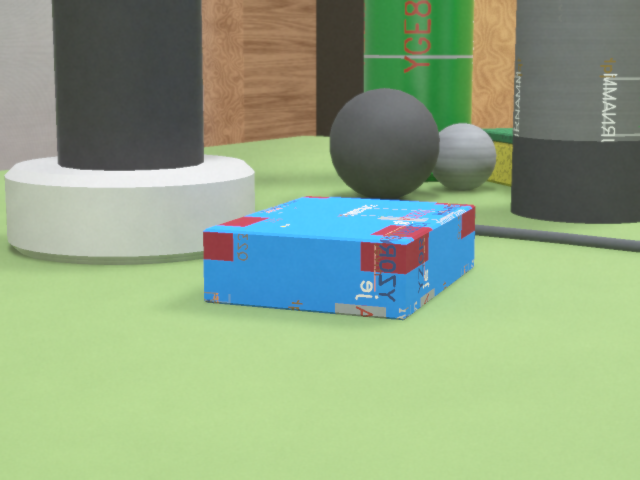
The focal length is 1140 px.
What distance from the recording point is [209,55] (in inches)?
121.22

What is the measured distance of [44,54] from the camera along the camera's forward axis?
40.51 inches

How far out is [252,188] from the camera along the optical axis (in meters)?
0.483

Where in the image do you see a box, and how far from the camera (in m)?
(340,256), 0.360 m

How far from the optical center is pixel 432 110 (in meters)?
0.706

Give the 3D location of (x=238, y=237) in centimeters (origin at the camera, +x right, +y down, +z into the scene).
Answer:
(-2.7, -0.1, 37.2)

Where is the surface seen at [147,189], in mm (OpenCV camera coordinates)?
(-67, -19, 440)

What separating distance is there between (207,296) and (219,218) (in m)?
0.084

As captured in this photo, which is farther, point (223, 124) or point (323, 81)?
point (323, 81)

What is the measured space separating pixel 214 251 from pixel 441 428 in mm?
141

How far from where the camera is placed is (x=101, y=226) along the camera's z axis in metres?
0.440

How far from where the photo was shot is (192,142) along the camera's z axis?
474 mm

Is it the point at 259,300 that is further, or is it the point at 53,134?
the point at 53,134

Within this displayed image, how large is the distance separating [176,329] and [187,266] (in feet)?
0.329

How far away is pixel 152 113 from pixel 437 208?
0.402 feet

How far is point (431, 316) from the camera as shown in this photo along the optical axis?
0.362m

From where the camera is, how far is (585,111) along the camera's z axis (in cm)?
54.3
